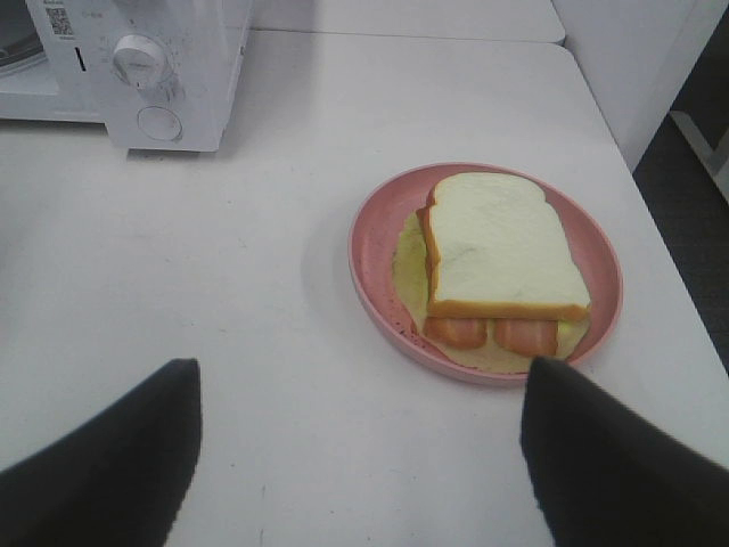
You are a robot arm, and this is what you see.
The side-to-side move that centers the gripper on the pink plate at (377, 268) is 1.7 cm to the right.
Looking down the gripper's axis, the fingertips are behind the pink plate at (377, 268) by 30.7 cm.
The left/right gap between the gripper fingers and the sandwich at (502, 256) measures 10.4 cm to the right.
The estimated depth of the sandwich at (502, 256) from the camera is 40.2 cm.
